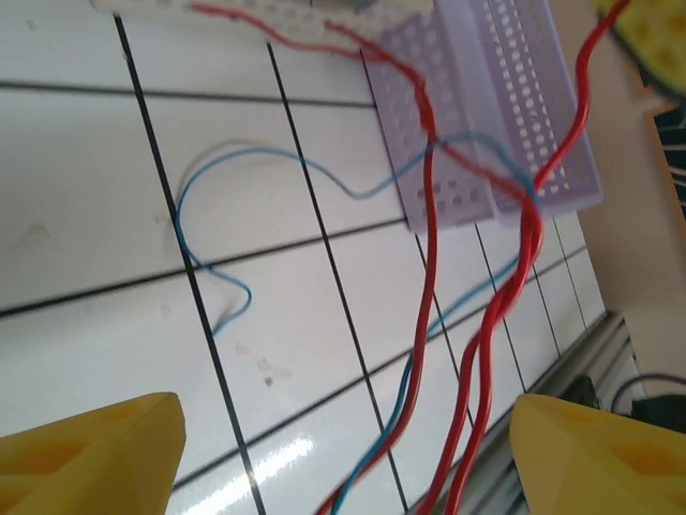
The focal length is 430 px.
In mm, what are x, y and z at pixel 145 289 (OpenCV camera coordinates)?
(-98, 15, 211)

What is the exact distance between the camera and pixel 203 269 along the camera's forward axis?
0.765 feet

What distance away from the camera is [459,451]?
1.126 feet

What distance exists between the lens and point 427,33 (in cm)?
31.0

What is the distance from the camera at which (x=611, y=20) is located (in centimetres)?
12.3

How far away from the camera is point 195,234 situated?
0.234 m

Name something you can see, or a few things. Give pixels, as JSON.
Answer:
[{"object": "lifted cables", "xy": [531, 229]}, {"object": "loose blue cable", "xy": [264, 150]}]

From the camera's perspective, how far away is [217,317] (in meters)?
0.233

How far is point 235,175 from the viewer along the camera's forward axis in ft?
0.846

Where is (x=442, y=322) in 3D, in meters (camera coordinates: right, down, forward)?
(0.086, 0.053, 0.362)

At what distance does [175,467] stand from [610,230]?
732mm

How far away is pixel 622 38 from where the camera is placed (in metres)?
0.126

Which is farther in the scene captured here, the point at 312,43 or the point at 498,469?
the point at 498,469

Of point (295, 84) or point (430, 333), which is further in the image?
point (430, 333)

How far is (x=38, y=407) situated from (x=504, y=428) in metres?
0.361

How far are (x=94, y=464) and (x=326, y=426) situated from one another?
8.52 inches

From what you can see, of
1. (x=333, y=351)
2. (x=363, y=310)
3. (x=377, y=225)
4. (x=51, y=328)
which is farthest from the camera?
(x=377, y=225)

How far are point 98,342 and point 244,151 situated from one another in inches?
5.44
